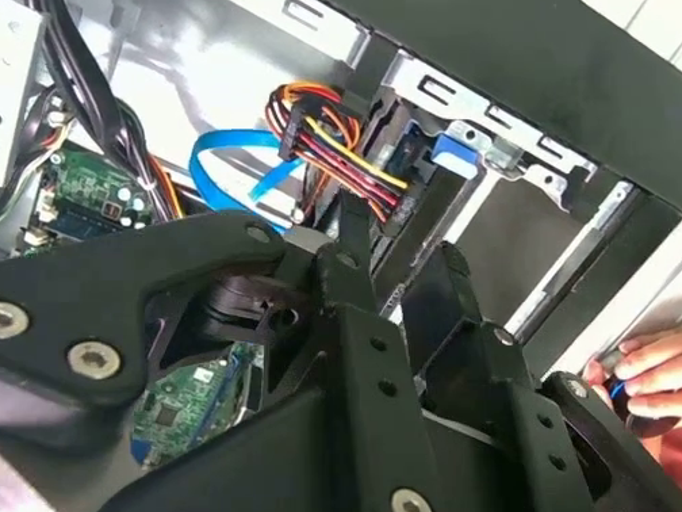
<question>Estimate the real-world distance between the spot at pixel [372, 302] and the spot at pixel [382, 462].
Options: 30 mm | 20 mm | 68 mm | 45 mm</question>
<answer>45 mm</answer>
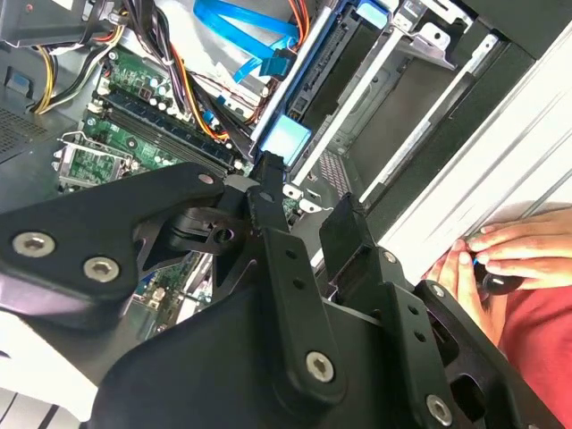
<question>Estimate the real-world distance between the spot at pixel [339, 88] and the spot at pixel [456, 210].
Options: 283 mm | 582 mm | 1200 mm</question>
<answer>283 mm</answer>
